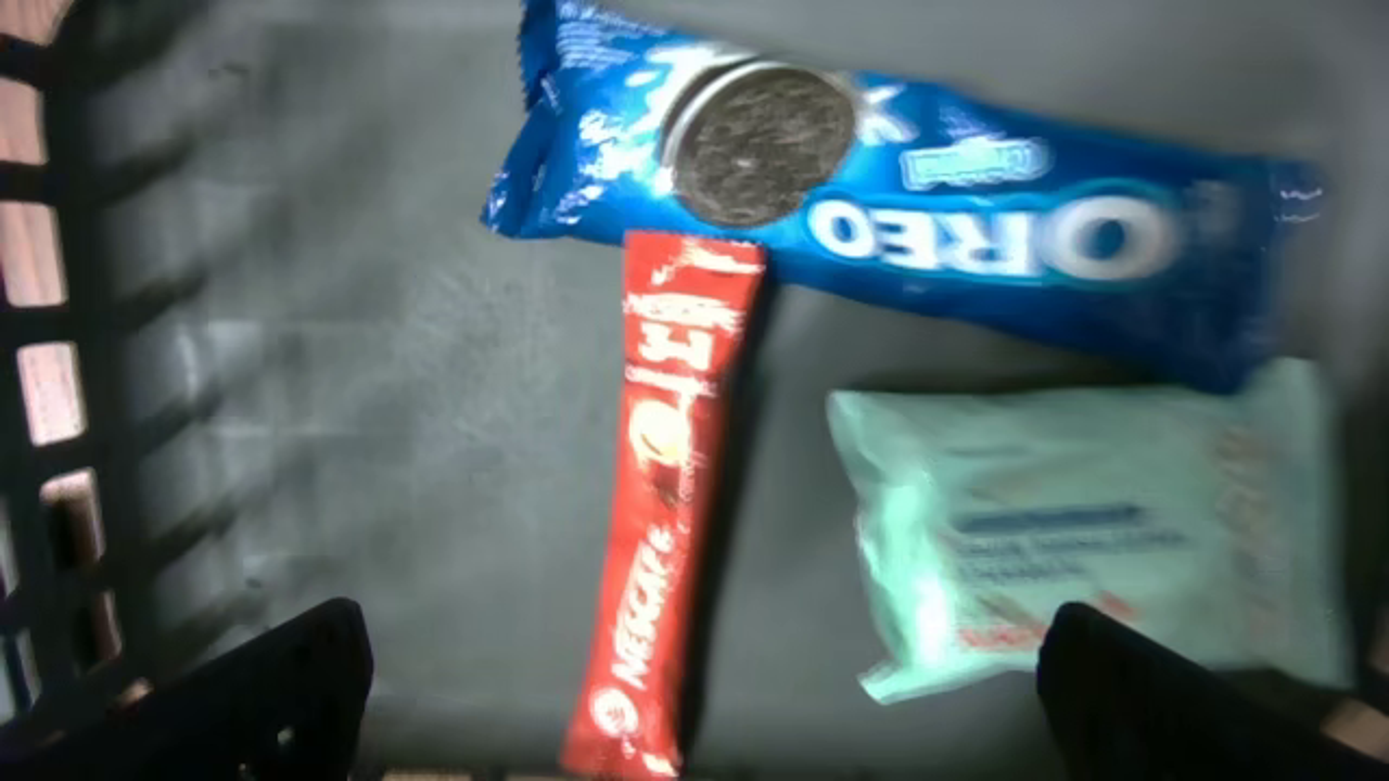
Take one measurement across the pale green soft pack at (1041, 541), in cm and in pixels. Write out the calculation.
True span ≈ 12.6 cm
Opposite edges: (859, 555), (1335, 521)
Span in the image = √((1335 − 859)² + (555 − 521)²) = 477 px
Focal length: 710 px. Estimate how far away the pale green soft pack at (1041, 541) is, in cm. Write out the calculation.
Distance from the camera = focal length × true span / span in the image = 710 × 12.6 / 477 = 18.8 cm
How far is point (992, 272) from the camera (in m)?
0.172
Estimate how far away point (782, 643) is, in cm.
21.0
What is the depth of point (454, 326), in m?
0.201
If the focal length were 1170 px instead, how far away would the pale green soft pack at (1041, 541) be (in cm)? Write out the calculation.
Distance from the camera = focal length × true span / span in the image = 1170 × 12.6 / 477 = 30.9 cm
